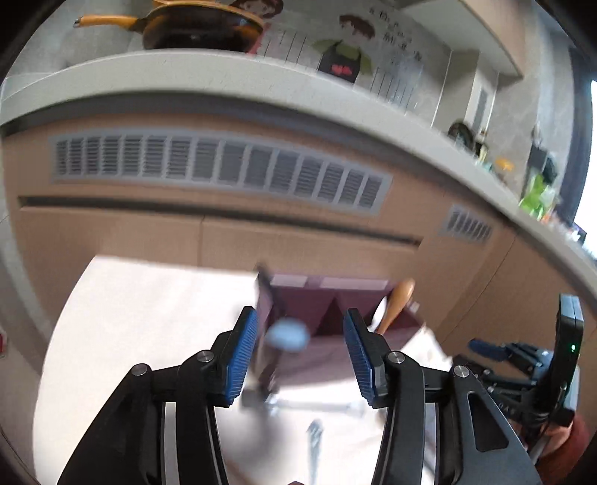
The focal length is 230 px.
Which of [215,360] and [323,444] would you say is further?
[323,444]

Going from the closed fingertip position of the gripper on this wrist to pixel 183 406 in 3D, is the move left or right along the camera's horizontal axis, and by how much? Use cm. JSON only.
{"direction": "left", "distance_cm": 3.4}

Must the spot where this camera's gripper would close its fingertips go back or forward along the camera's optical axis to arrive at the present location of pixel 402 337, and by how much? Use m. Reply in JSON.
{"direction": "forward", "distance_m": 0.092}

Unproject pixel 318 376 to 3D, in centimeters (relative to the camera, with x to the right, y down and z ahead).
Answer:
(2.2, 13.8, 22.9)

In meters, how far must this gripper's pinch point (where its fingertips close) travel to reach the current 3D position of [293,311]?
0.135

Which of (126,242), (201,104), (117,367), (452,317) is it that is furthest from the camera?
(452,317)

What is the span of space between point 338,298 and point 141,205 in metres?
0.315

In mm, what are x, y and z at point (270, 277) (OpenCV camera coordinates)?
(-31, 27, 240)

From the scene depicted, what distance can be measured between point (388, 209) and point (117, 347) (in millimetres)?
474

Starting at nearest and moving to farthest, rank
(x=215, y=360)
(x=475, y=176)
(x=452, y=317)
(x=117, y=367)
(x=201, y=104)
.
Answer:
(x=215, y=360) → (x=117, y=367) → (x=201, y=104) → (x=475, y=176) → (x=452, y=317)

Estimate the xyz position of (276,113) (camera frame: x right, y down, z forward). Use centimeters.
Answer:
(-3.0, -18.3, 26.2)

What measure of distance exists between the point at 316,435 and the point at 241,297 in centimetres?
22.8

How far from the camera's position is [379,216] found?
39.6 cm

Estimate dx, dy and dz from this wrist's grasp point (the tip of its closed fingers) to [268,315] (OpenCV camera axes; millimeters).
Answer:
(-27, 23, 71)

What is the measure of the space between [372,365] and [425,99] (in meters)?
1.191

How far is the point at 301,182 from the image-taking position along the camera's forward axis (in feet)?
1.078

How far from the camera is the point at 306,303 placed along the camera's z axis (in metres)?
0.260

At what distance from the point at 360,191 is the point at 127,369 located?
1.367ft

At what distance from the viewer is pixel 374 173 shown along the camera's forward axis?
34.6 centimetres

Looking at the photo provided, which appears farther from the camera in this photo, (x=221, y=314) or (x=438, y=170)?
(x=438, y=170)

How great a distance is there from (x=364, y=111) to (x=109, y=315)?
1.463 feet

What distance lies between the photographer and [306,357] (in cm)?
19.4

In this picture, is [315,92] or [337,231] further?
[337,231]

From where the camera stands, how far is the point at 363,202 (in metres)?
0.372

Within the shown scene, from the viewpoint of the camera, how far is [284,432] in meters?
0.189

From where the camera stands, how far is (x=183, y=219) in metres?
0.318

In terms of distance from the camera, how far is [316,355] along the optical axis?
196 mm
